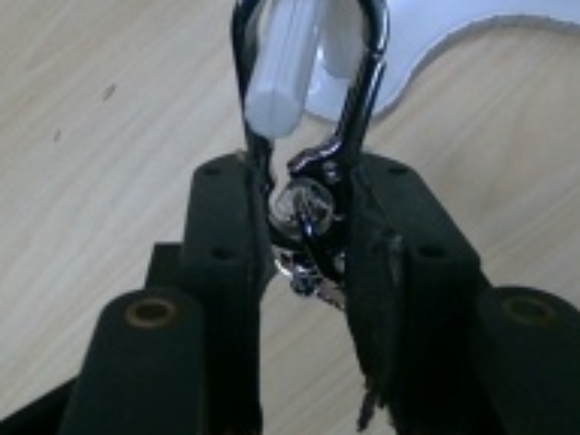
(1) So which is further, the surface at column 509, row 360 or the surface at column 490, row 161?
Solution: surface at column 490, row 161
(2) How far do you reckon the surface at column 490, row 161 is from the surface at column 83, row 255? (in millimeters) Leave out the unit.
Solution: 193
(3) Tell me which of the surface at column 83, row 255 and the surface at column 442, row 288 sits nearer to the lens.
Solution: surface at column 442, row 288
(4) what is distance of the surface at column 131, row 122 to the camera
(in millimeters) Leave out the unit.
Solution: 308
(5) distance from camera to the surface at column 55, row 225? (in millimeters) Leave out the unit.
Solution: 314
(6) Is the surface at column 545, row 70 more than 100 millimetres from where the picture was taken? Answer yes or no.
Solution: yes
